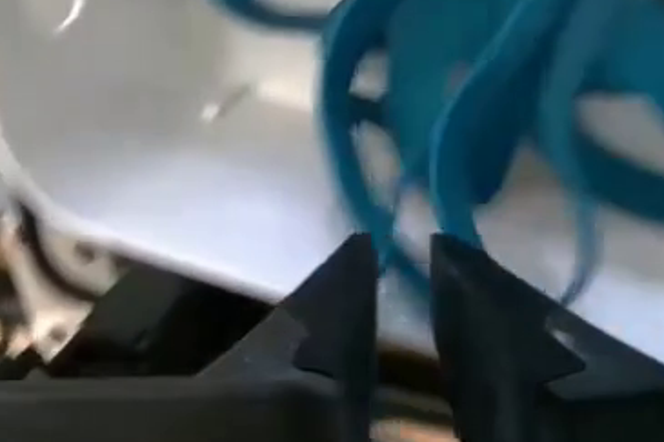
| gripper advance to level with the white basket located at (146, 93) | 4 inches |
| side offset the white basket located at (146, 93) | left: 3 inches |
